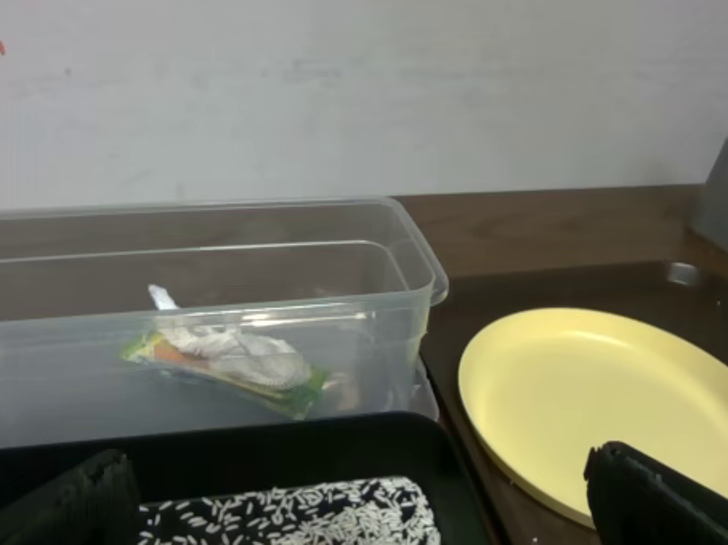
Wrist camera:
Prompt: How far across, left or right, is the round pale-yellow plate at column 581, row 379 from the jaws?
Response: Right: 15.1 cm.

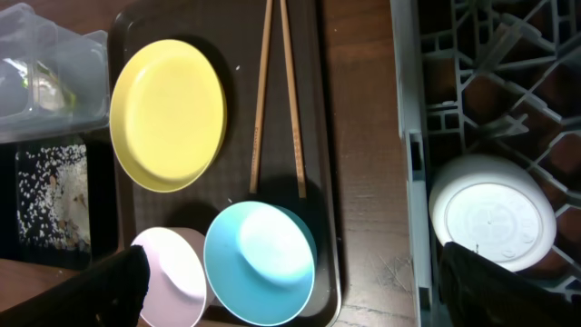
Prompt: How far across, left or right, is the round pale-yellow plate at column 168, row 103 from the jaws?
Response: Left: 15.4 cm.

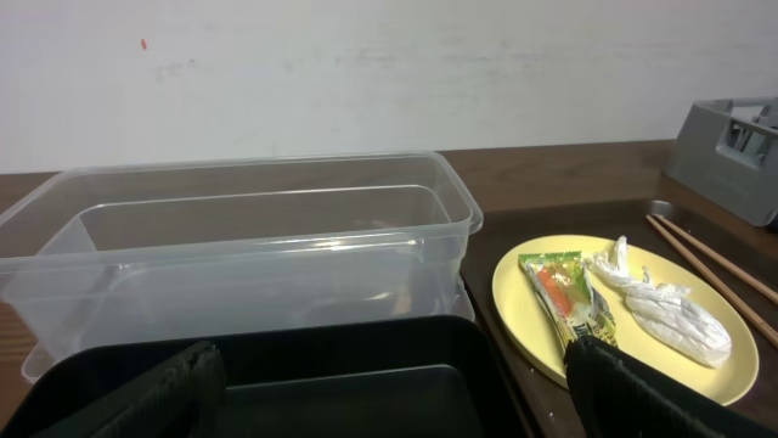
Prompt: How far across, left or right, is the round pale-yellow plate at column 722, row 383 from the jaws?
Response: Right: 22.3 cm.

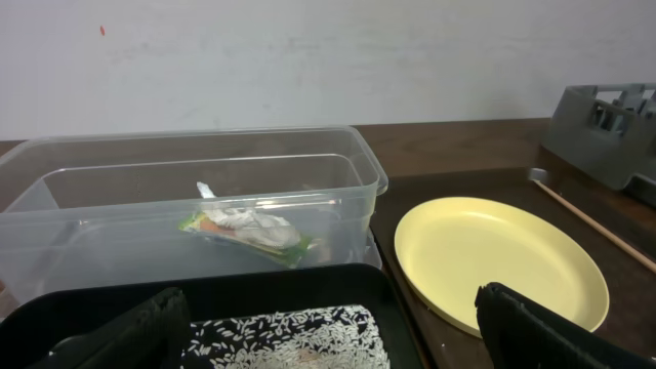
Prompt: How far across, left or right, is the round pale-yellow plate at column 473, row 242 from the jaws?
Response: Right: 15.1 cm.

